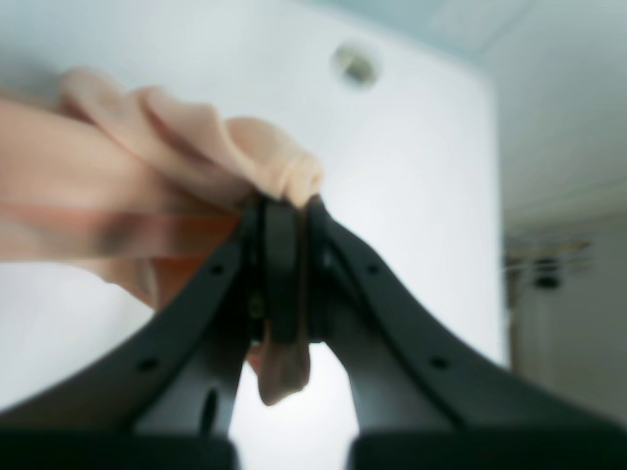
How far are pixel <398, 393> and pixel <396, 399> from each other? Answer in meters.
Approx. 0.002 m

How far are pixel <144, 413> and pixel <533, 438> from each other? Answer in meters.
Approx. 0.047 m

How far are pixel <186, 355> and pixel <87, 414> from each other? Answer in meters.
Approx. 0.017 m

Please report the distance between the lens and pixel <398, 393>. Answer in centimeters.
Approx. 6.3 cm

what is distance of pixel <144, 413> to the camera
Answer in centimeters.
Approx. 4.8 cm

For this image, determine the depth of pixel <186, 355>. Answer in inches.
Approx. 2.4 in

